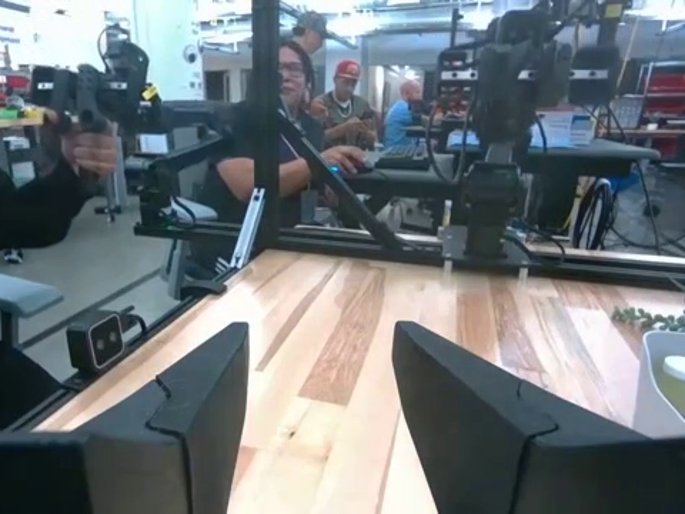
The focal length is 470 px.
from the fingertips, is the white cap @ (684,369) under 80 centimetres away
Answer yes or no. yes
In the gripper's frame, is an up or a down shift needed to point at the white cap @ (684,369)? down
